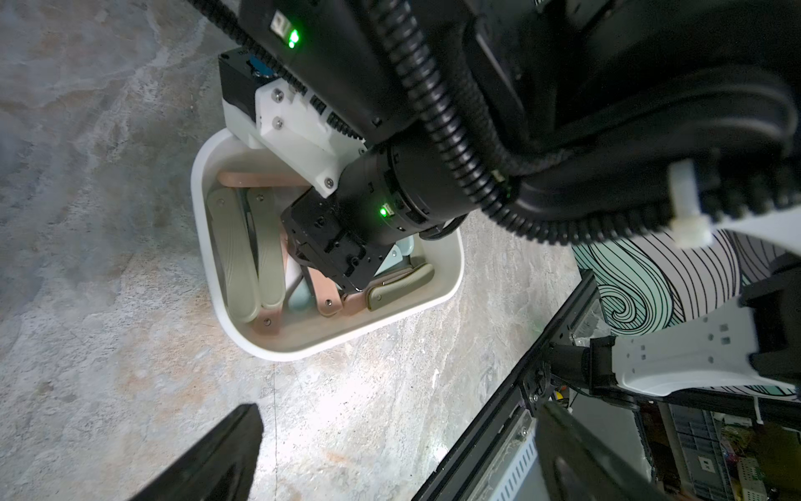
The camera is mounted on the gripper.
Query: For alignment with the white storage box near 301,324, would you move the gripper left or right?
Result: left
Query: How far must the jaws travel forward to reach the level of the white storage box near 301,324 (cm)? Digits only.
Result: 13.9
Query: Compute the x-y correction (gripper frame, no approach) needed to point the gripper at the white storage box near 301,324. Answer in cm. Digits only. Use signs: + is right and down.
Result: (-8.5, 7.9)
